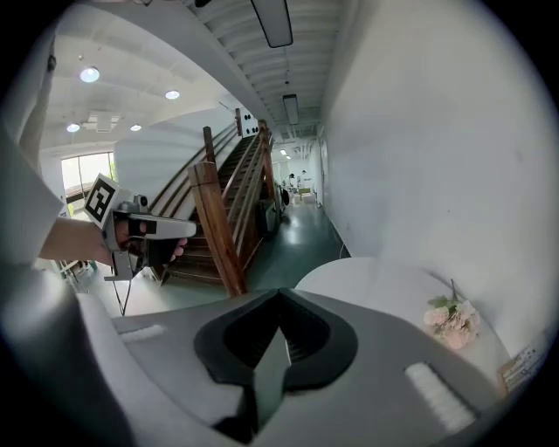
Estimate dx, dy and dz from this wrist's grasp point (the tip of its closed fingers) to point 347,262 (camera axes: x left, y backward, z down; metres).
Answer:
(-0.290, -0.395, 0.108)

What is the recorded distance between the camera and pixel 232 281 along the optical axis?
3.745 feet

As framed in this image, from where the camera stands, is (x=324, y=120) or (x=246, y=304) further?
(x=324, y=120)

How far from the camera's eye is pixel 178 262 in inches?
67.72

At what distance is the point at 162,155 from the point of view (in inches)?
63.39

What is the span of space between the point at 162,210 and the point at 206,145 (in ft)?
6.246

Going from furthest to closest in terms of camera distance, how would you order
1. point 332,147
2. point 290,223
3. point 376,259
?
point 290,223 → point 332,147 → point 376,259

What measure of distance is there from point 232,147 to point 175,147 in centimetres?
225.1

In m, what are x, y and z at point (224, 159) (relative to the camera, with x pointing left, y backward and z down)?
(1.524, -3.355, -1.817)

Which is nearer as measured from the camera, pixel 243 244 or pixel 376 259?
pixel 376 259

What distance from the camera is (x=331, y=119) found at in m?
1.700

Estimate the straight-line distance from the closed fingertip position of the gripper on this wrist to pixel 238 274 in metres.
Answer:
1.191

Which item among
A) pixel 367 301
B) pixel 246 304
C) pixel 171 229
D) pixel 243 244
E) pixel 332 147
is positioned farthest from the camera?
pixel 332 147

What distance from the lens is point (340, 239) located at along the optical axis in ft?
6.564

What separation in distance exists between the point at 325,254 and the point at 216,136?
3770 mm

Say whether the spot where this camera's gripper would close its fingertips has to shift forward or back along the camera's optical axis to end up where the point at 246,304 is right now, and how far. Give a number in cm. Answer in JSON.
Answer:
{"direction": "back", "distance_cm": 3.1}

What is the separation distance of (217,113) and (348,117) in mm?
3796

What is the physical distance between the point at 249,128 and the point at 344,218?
6178mm

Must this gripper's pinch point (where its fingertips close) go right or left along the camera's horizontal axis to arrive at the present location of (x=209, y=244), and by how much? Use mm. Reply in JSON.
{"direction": "left", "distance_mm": 571}

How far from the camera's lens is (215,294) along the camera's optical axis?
1325 millimetres

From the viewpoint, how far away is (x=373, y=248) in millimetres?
939

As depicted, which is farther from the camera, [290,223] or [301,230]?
[290,223]

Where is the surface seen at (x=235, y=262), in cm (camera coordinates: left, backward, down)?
(39.1, -112.6, 34.8)

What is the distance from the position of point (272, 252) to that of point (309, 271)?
2.307 feet

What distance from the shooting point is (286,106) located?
1.690 metres

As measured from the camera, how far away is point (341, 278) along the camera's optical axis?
432mm

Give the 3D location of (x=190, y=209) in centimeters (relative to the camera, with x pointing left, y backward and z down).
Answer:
(165.7, -220.9, -25.8)
